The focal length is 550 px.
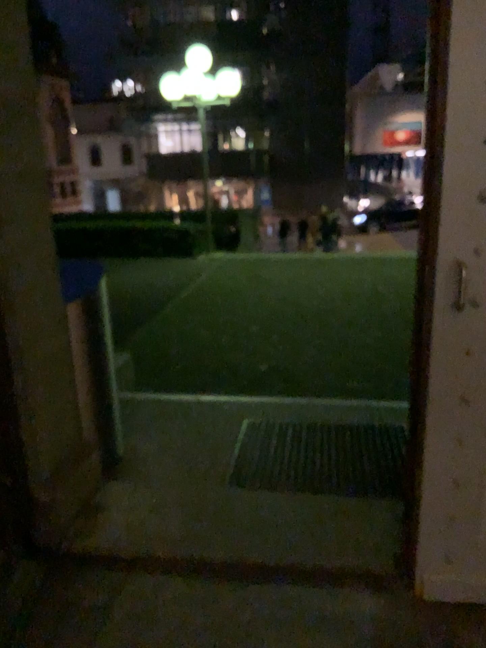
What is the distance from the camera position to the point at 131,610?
6.28ft

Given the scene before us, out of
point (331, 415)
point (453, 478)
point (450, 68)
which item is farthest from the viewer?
point (331, 415)

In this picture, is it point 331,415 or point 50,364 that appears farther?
point 331,415

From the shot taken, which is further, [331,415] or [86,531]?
[331,415]

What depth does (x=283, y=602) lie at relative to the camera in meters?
1.92

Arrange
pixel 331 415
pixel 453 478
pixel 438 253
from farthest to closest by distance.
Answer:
pixel 331 415, pixel 453 478, pixel 438 253

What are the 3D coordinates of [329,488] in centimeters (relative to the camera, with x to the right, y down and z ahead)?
(40, 80, 255)

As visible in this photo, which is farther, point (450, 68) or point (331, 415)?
point (331, 415)

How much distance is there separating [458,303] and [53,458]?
5.58 ft

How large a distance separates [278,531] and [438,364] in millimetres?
1032

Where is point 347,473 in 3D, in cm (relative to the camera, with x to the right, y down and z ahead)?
(51, 76, 266)

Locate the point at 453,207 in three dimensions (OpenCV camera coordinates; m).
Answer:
(0.60, -0.31, 1.57)

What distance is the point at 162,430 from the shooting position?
3.25m

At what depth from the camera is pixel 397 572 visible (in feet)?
6.60

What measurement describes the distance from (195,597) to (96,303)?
1348 mm

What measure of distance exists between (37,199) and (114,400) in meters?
1.22

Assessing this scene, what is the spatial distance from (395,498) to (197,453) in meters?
1.05

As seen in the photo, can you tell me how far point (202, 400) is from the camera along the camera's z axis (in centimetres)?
378

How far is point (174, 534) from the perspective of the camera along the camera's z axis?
7.45 feet

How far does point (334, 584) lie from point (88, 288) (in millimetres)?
1601

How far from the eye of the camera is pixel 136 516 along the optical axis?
2383 mm

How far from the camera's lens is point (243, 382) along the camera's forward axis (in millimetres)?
4879

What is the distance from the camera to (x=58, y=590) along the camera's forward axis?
201 cm
